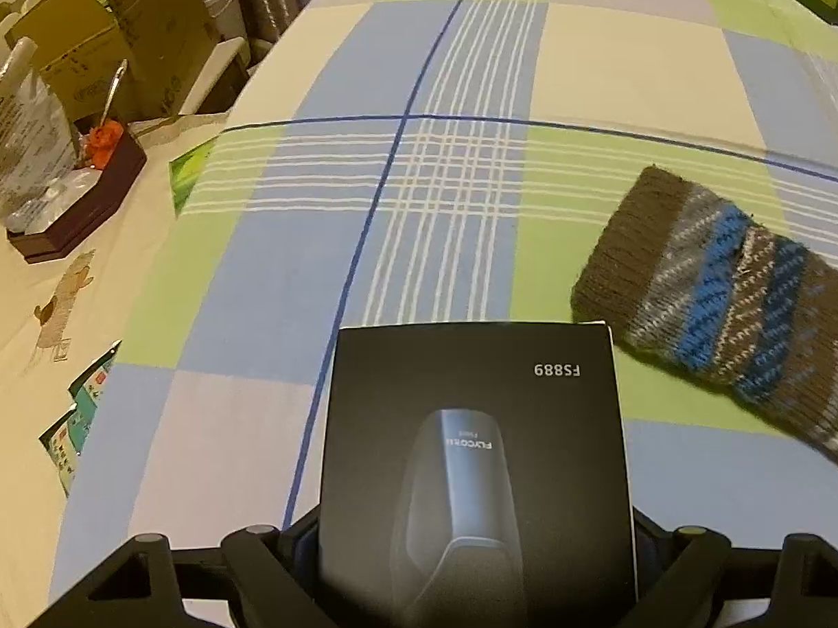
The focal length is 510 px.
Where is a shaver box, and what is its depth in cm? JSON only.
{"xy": [476, 516], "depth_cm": 11.3}
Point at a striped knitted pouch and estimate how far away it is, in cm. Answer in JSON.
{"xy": [694, 287], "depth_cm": 18.6}
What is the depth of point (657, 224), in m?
0.197
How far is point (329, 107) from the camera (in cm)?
27.7
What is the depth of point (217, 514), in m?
0.179
